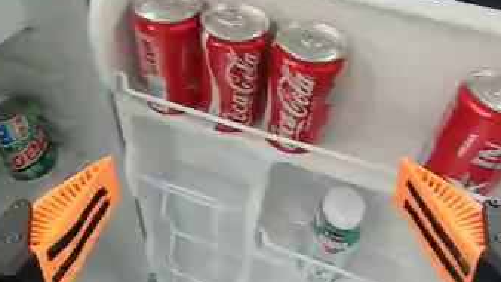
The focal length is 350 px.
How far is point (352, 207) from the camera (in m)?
0.354
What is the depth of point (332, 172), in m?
0.306
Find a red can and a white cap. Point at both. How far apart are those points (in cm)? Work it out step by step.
Red can: pixel (494, 117), depth ≈ 22.7 cm
White cap: pixel (341, 207), depth ≈ 35.5 cm
Difference in the image plane ≈ 12.0 cm
Depth difference = 35.5 - 22.7 = 12.8 cm
Distance = √(difference in the image plane² + depth difference²) = √(12.0² + 12.8²) = 17.5 cm
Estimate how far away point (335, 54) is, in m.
0.260
